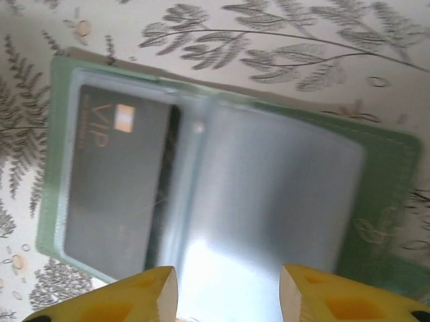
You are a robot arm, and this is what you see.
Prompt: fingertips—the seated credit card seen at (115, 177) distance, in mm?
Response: 73 mm

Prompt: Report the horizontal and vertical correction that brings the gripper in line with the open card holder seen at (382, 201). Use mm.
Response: Right: 52 mm and up: 15 mm

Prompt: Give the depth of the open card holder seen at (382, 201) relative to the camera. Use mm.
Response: 105 mm

